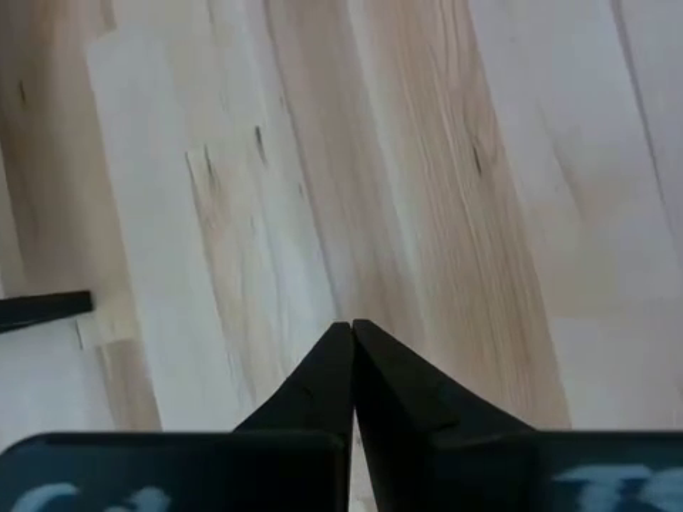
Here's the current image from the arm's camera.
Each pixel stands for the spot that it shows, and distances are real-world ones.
how far is it point (464, 340) to point (189, 417)
Use a full sentence.
The vector from point (464, 340) to point (189, 417) has a length of 0.129 m.
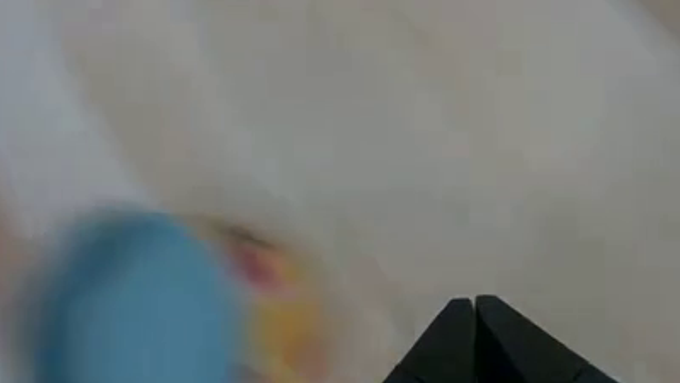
how far is it point (259, 274) to the yellow can seen at (284, 336)
Use a full sentence.
The vector from point (259, 274) to the yellow can seen at (284, 336) has a length of 0.018 m.
